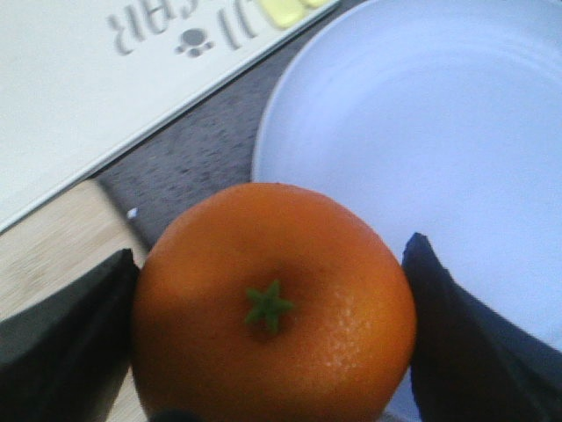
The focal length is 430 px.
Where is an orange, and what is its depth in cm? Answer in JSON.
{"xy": [327, 358], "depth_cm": 8.4}
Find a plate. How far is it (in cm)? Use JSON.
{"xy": [416, 113], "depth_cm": 23.6}
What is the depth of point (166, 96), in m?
0.240
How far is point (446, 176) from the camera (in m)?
0.224
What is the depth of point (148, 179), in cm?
22.7
